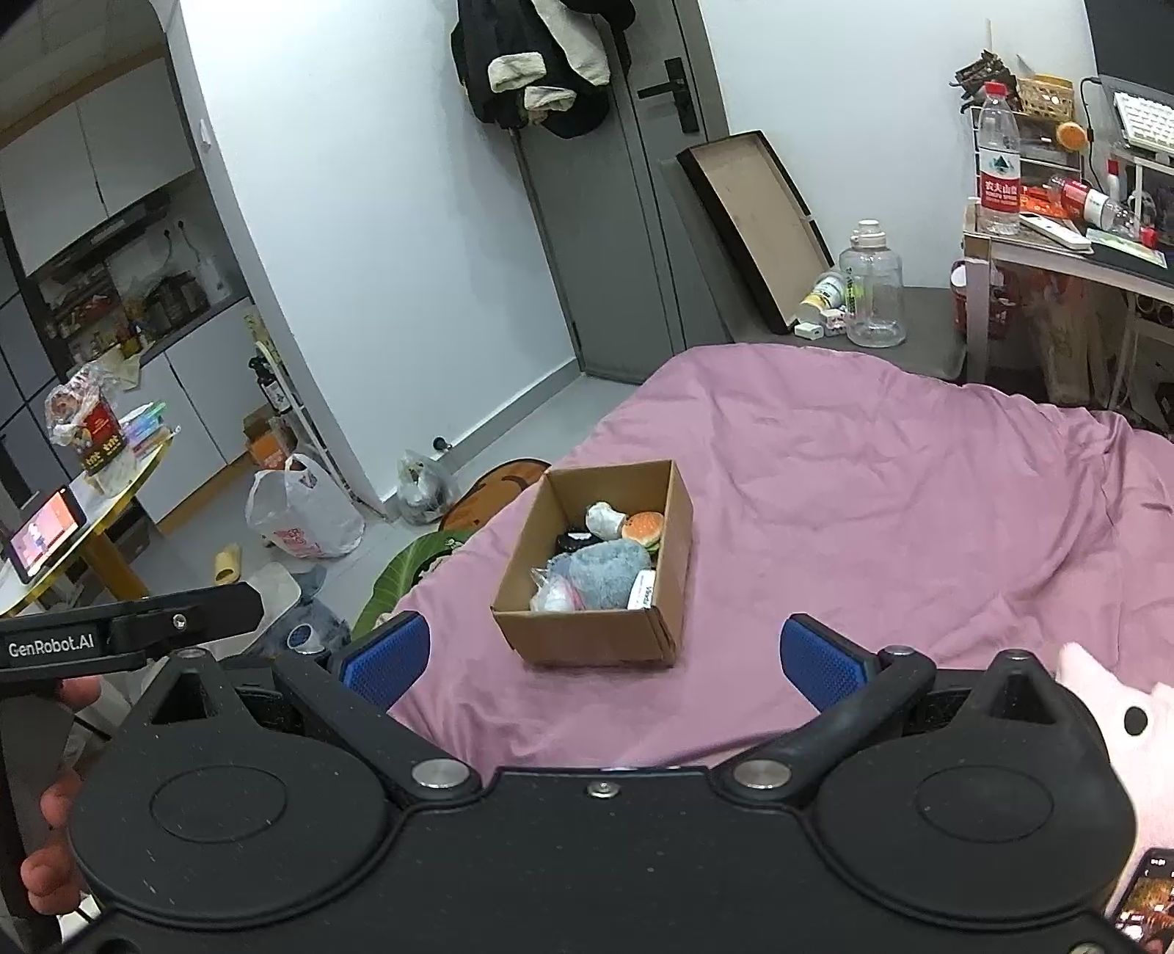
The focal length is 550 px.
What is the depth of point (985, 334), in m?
0.745
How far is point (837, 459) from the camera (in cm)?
64.1
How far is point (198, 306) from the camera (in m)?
2.040
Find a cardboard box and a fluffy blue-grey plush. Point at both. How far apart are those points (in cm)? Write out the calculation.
Cardboard box: at (588, 637), depth ≈ 47.2 cm
Fluffy blue-grey plush: at (601, 571), depth ≈ 51.2 cm
Gap in the image plane ≈ 5.4 cm
Depth gap = 51.2 - 47.2 = 4.0 cm
Total distance = sqrt(gap in the image plane^2 + depth gap^2) = sqrt(5.4^2 + 4.0^2) = 6.7 cm
